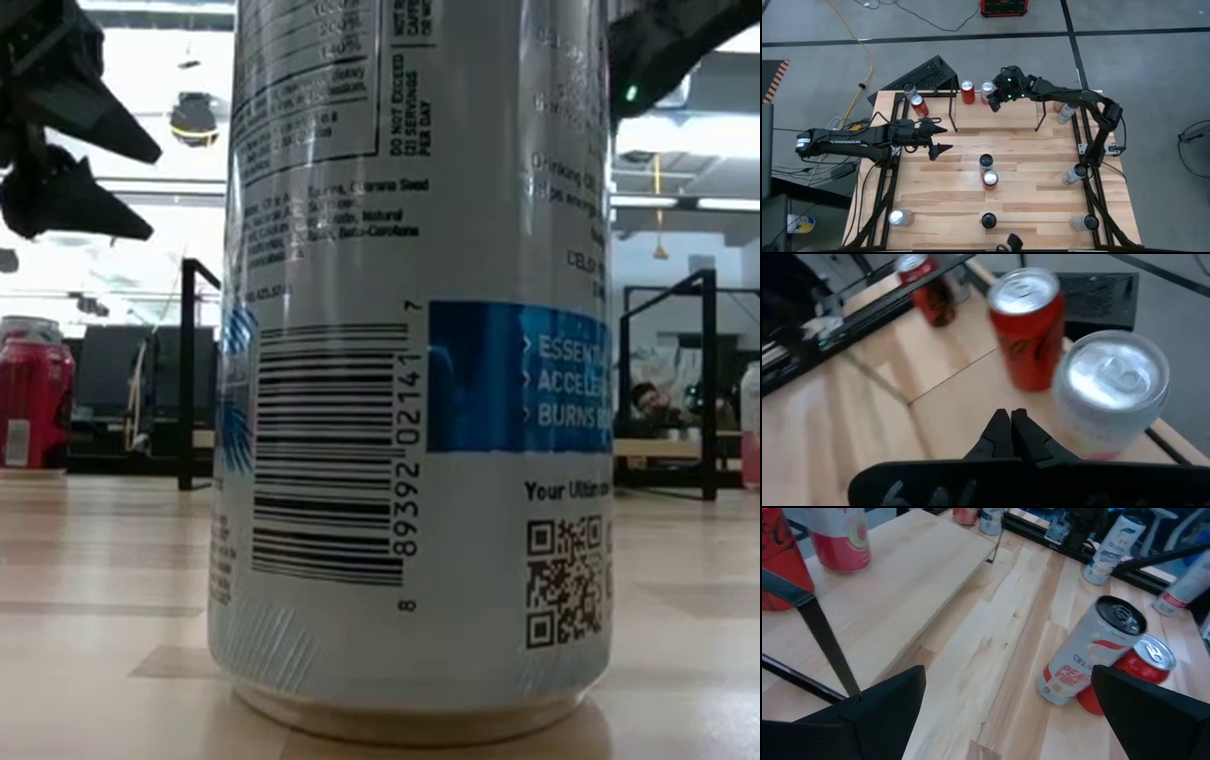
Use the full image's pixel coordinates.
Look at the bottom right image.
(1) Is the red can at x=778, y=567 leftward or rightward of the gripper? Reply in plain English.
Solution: I'd say left.
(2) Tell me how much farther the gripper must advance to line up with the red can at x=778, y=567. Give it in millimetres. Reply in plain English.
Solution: Roughly 132 mm.
